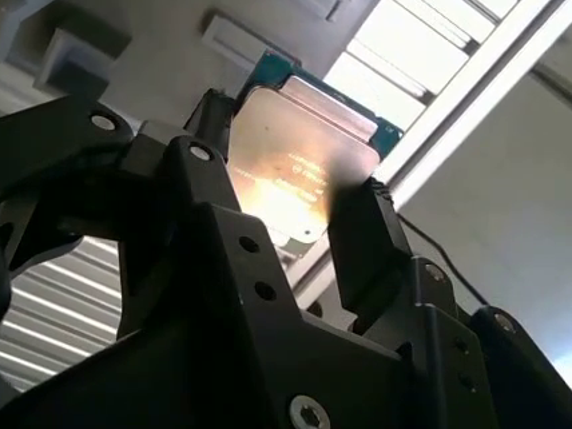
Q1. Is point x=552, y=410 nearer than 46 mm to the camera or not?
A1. No.

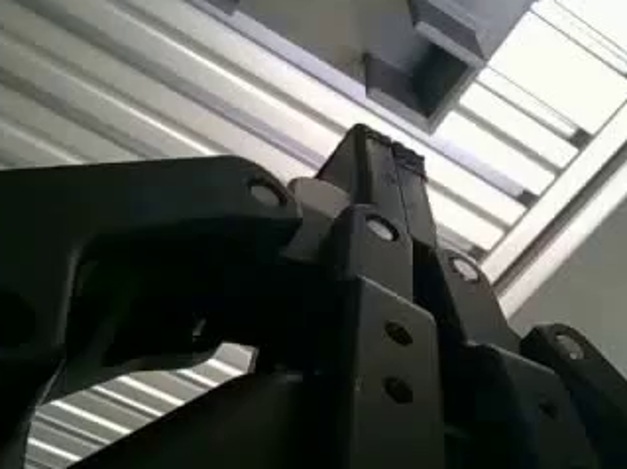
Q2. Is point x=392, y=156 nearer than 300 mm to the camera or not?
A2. Yes.

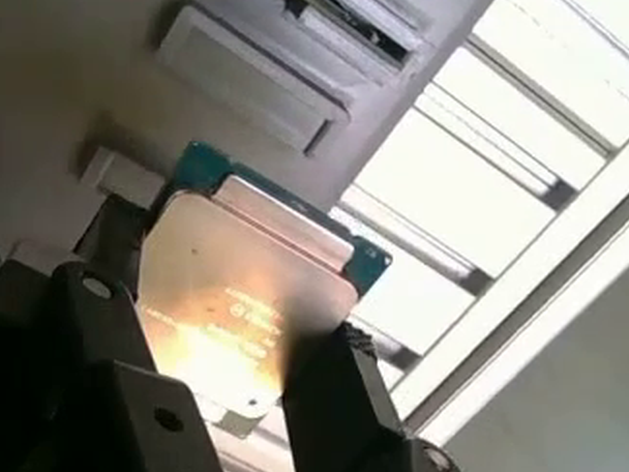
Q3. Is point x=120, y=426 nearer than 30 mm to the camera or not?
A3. No.

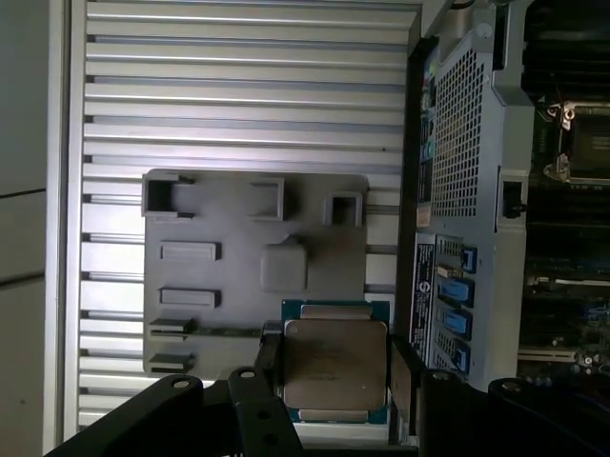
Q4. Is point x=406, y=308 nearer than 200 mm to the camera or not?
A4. No.

